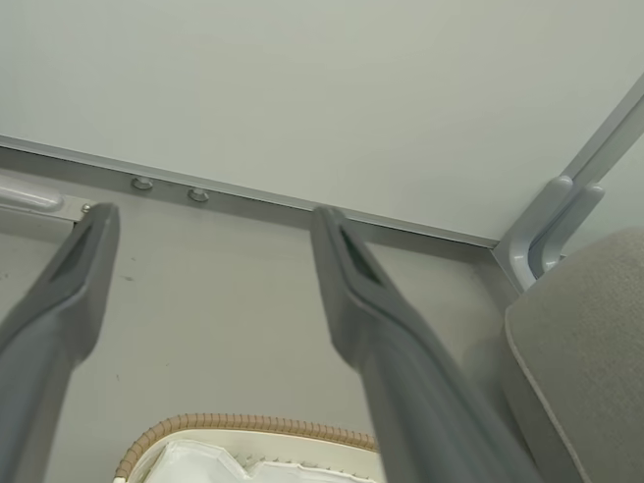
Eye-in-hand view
The actual distance between the spot at (473, 22) and the spot at (155, 317) is close to 57.1 centimeters.
The estimated depth of the spot at (408, 377) from the camera is 7.4 centimeters.
Given the spot at (201, 331) and the spot at (258, 184), the farther one from the lens is the spot at (258, 184).
Of the spot at (155, 317) and the spot at (354, 290), the lower depth value goes to the spot at (354, 290).
The distance from the camera to the spot at (473, 22) is 65.5 centimeters.
Along the camera's viewing axis, the spot at (559, 469) is 62.3 centimeters out.
The vector from the spot at (408, 377) to the spot at (559, 469) has a length of 64.5 centimeters.
